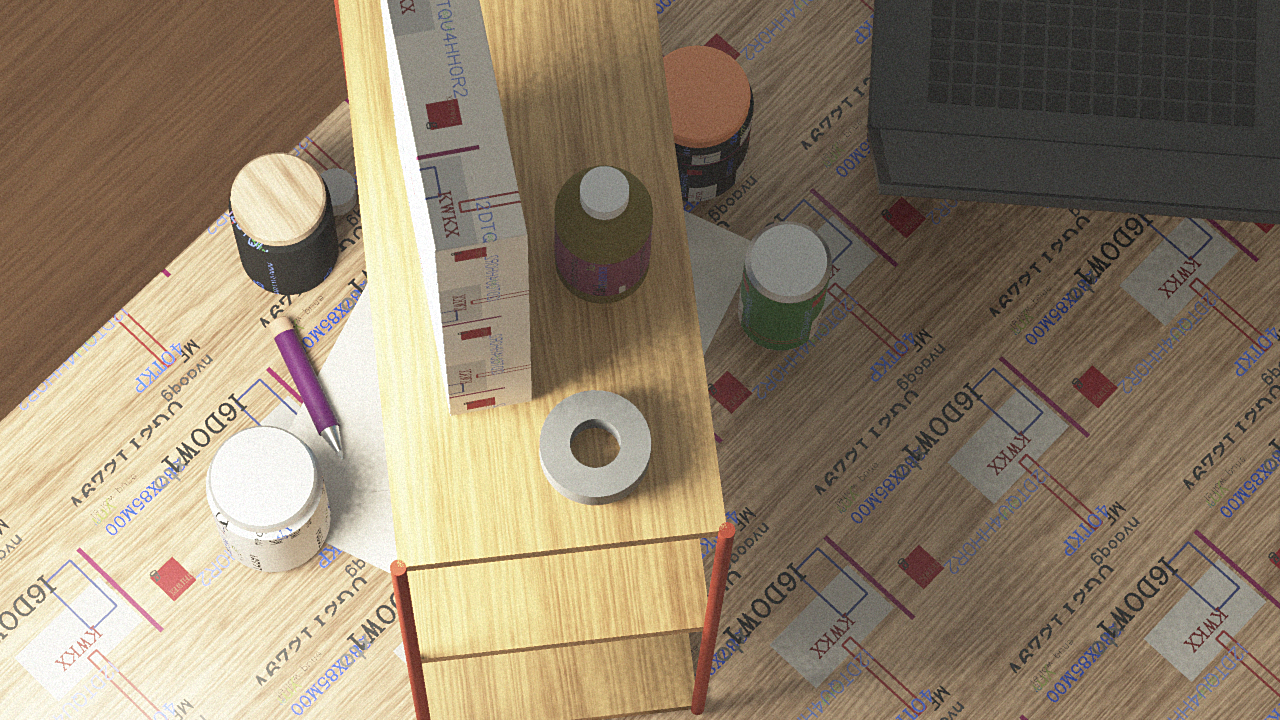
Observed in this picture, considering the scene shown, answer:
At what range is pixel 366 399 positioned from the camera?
276.3 centimetres

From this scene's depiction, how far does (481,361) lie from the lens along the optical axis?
2.140 metres

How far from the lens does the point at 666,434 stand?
2.231 m

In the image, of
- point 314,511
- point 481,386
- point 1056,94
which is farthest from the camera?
point 1056,94

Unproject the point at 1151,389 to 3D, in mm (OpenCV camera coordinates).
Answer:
(402, 23, 2780)

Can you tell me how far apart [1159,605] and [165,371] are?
793mm

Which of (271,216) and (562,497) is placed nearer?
(562,497)

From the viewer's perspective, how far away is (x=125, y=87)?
3697 mm

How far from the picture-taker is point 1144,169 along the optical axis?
274.2cm

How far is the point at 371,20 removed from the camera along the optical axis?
2.315m

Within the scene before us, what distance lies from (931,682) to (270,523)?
51.9cm

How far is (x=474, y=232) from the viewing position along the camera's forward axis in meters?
1.948

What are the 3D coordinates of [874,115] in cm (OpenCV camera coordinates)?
(18.8, -19.6, 283.5)

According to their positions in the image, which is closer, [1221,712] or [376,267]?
[376,267]

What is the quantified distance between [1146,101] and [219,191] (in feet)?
3.858

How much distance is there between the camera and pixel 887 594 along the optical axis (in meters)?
2.723

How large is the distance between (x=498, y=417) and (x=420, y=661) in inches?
10.59
